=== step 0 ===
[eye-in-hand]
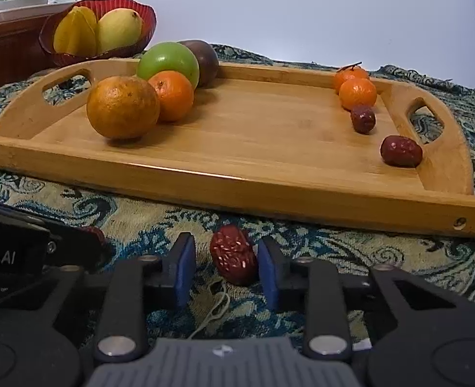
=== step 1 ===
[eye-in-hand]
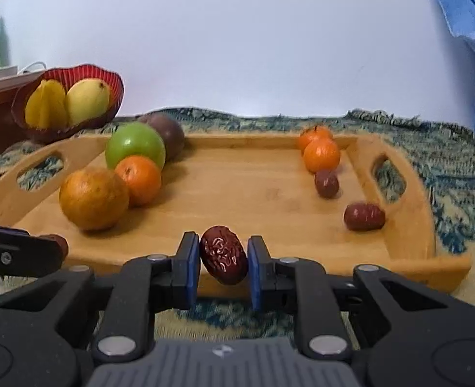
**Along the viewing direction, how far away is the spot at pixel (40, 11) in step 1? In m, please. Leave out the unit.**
0.732

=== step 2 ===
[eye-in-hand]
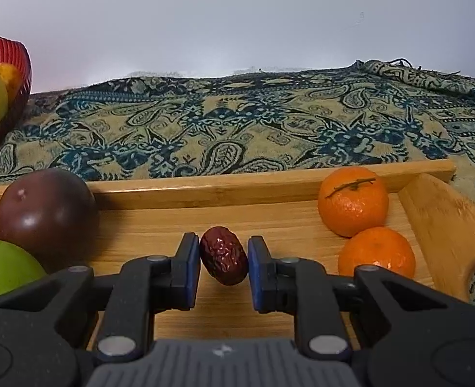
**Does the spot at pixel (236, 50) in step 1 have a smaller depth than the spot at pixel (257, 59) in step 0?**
no

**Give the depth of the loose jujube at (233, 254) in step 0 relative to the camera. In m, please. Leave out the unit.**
0.155

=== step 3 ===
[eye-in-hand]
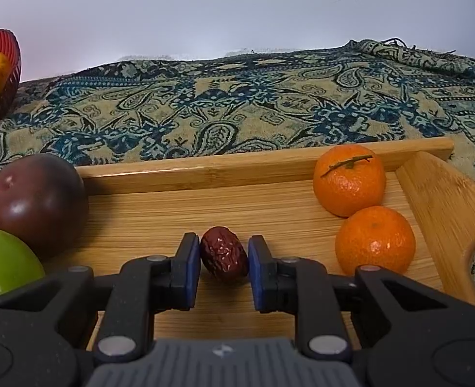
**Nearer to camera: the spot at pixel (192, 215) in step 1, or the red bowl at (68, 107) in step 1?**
spot at pixel (192, 215) in step 1

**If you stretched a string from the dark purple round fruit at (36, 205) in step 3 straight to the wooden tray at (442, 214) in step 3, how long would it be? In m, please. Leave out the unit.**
0.211

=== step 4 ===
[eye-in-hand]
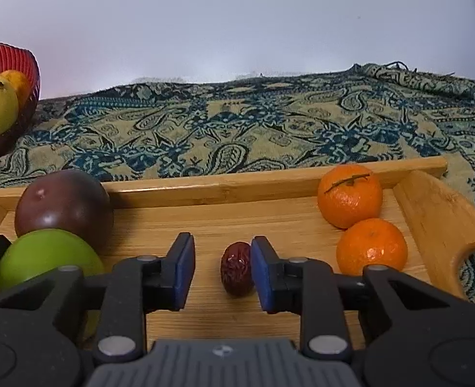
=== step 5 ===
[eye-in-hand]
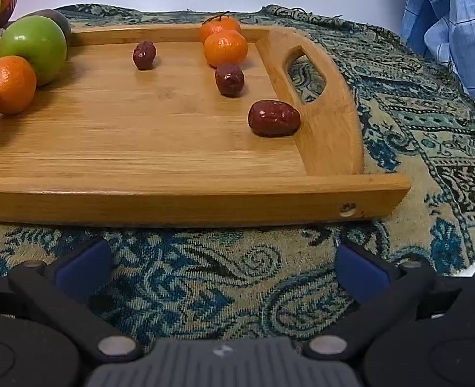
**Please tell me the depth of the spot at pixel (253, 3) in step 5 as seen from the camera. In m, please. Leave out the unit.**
0.639

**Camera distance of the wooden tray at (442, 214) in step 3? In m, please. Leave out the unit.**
0.169

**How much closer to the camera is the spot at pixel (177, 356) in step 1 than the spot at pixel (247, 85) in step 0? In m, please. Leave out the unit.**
0.327

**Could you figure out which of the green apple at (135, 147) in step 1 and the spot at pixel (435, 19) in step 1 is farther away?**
spot at pixel (435, 19) in step 1

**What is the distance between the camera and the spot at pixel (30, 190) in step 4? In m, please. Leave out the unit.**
0.199

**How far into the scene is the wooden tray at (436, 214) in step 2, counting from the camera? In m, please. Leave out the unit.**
0.182

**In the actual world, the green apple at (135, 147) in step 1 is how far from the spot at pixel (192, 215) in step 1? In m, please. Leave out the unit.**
0.084

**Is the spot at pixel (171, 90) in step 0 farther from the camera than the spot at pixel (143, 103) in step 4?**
no

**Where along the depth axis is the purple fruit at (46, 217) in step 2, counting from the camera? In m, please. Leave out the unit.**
0.173

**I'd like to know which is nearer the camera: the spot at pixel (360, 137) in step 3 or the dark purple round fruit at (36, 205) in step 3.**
dark purple round fruit at (36, 205) in step 3

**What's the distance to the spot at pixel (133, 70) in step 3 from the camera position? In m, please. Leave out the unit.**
0.404

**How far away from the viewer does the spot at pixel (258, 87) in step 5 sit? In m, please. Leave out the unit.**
0.266

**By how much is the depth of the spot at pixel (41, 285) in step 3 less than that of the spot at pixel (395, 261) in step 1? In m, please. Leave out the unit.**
0.111

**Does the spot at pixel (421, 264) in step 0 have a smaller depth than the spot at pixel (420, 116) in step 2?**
yes

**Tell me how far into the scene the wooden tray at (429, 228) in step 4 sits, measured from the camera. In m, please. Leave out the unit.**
0.191

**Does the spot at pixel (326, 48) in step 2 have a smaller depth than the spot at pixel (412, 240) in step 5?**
no

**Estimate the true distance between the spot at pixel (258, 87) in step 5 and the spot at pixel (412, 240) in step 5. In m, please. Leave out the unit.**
0.161

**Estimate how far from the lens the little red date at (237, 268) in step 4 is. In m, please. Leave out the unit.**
0.180

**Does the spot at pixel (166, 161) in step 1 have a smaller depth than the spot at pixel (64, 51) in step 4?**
yes

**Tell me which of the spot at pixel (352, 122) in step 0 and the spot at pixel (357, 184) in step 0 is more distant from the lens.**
spot at pixel (352, 122) in step 0

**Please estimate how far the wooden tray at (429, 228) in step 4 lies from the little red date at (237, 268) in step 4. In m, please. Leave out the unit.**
0.114

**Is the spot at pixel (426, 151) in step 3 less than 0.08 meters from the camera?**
no

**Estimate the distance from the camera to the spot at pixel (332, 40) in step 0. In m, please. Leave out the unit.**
0.682

